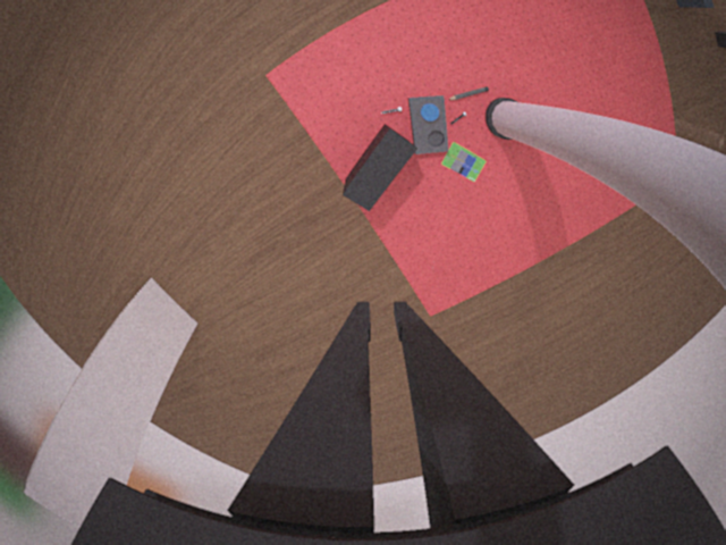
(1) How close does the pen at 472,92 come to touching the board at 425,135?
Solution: approximately 0.5 in
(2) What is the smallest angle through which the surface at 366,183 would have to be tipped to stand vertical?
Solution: approximately 90°
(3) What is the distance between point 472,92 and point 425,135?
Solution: approximately 5.2 in
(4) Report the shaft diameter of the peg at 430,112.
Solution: approximately 1.3 in
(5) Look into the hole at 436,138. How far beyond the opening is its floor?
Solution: approximately 0.5 in
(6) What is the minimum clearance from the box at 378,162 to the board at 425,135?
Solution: approximately 0.4 in
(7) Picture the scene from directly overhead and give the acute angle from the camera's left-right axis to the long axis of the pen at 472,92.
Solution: approximately 23°
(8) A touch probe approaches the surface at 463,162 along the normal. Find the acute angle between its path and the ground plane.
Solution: approximately 90°
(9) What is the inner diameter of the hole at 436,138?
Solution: approximately 1.3 in
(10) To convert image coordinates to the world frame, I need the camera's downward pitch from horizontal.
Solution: approximately 56°
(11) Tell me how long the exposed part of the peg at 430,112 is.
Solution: approximately 0.4 in
